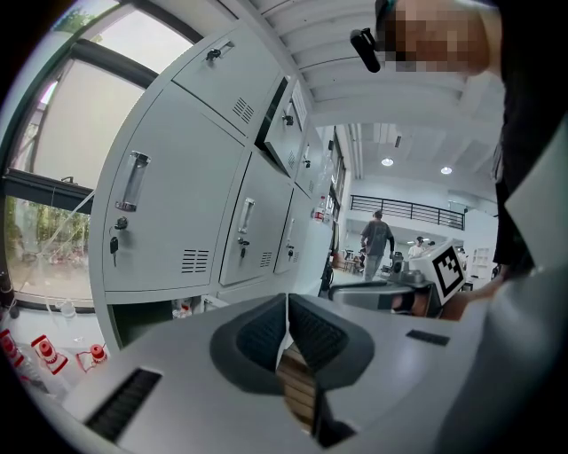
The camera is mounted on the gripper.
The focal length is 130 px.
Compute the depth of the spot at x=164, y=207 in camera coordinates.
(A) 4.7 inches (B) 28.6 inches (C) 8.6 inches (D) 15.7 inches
(C)
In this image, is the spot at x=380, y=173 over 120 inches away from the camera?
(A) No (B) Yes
(B)
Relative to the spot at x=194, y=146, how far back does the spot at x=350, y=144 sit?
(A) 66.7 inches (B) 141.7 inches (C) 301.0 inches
(B)
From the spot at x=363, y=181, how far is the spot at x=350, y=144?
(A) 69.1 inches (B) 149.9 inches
(A)
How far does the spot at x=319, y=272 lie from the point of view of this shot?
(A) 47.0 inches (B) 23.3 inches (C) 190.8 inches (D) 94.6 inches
(A)
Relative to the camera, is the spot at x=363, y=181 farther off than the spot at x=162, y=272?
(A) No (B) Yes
(B)
